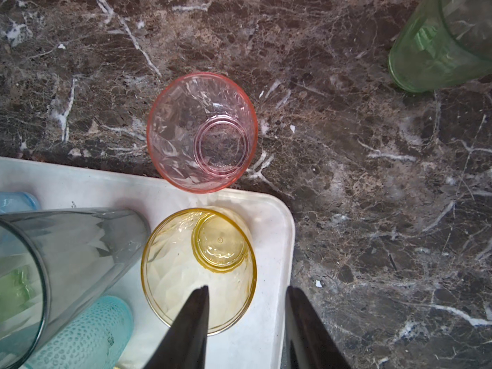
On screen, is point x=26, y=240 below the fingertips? no
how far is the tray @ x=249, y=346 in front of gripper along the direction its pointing roughly 8.2 centimeters
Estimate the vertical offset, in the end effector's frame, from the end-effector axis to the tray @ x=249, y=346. down: 18.5 centimeters
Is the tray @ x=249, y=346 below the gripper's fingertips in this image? yes
